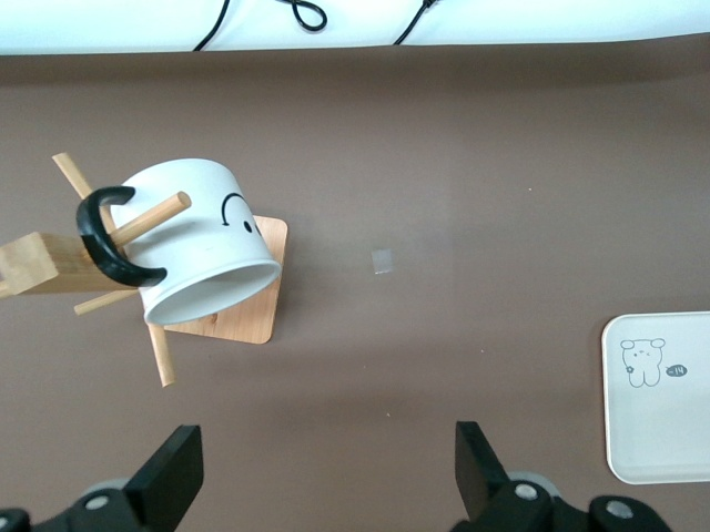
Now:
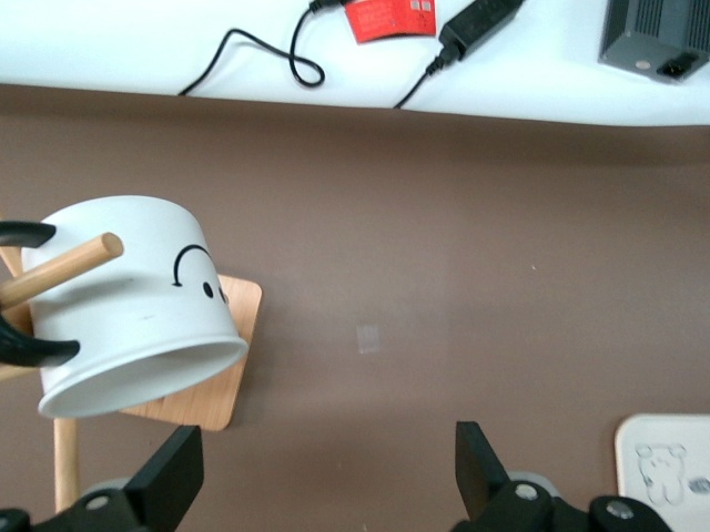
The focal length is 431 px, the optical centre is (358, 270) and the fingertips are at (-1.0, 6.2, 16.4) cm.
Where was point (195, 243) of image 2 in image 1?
[234, 192]
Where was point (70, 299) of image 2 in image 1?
[154, 240]
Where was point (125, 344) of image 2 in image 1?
[196, 268]
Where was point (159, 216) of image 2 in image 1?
[205, 173]
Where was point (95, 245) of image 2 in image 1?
[174, 201]
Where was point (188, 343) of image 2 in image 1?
[238, 265]
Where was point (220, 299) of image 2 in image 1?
[257, 233]
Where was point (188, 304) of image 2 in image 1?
[235, 238]
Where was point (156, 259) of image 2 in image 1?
[209, 207]
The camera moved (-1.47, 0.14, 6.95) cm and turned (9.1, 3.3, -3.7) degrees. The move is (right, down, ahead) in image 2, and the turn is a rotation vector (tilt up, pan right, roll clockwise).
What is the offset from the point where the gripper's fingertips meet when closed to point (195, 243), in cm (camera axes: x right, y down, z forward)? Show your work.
Same point in image 1: (234, 192)
Lens distortion: small
Corrected for the turn = (234, 192) rotated by (-9.1, -3.3, 3.7) degrees = (212, 252)
Disparity in x = 212 - 195 = 17 px
Pixels from centre = 212 - 358 = -146 px
Depth = (focal length * move right - pixels from centre * move ahead) / disparity = (431 * (-1.47) - (-146) * 6.95) / 17 = (-633.57 - (-1014.7)) / 17 = 381.13 / 17 = 22.4 cm
Right of the camera = (x - centre x) * depth / focal length = (195 - 358) * 22.4 / 431 = -8.5 cm
Down from the camera = (y - centre y) * depth / focal length = (243 - 270) * 22.4 / 431 = -1.4 cm
Offset = (right, down, depth) - fingertips = (-8.5, -1.4, 22.4) - (-1.0, 6.2, 16.4) = (-7.5, -7.6, 6.0) cm
If I closed now, would that point be between the fingertips? no
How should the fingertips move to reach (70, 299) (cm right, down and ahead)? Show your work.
Same point in image 1: (154, 240)
Lens distortion: small
Corrected for the turn = (154, 240) rotated by (-9.1, -3.3, 3.7) degrees = (123, 294)
Disparity in x = 123 - 70 = 53 px
Pixels from centre = 123 - 358 = -235 px
Depth = (focal length * move right - pixels from centre * move ahead) / disparity = (431 * (-1.47) - (-235) * 6.95) / 53 = (-633.57 - (-1633.25)) / 53 = 999.68 / 53 = 18.9 cm
Right of the camera = (x - centre x) * depth / focal length = (70 - 358) * 18.9 / 431 = -12.6 cm
Down from the camera = (y - centre y) * depth / focal length = (299 - 270) * 18.9 / 431 = 1.3 cm
Offset = (right, down, depth) - fingertips = (-12.6, 1.3, 18.9) - (-1.0, 6.2, 16.4) = (-11.6, -4.9, 2.5) cm
If I closed now, would that point be between the fingertips? no
